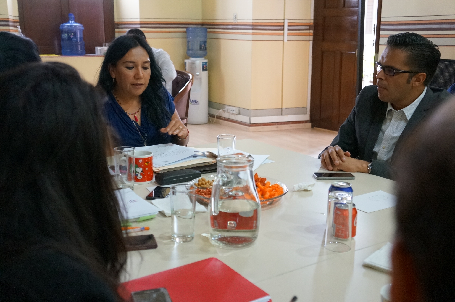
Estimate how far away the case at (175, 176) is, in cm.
192.6
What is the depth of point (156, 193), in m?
1.754
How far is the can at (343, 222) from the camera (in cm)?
144.1
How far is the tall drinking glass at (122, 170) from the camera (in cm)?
180.5
